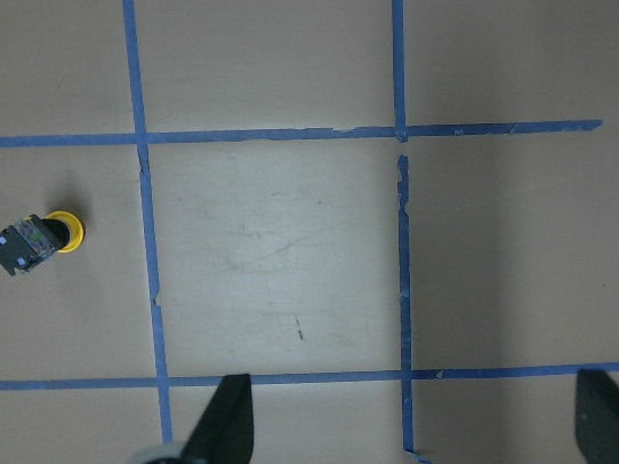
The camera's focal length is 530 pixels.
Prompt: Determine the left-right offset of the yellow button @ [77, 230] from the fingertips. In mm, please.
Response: Left: 288 millimetres.

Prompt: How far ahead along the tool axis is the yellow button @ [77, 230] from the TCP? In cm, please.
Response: 33.4 centimetres.

